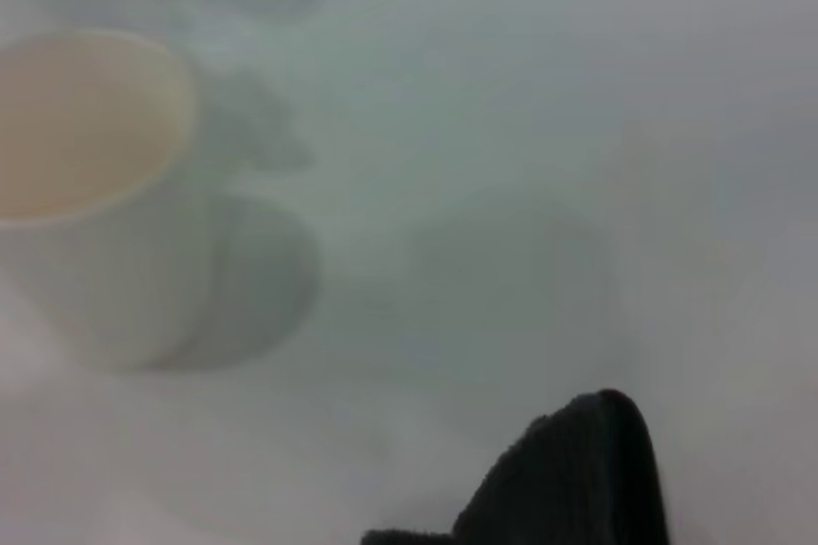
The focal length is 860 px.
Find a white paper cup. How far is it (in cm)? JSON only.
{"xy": [50, 150], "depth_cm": 24.9}
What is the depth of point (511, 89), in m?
0.338
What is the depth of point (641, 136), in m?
0.317
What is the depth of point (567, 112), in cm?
32.7
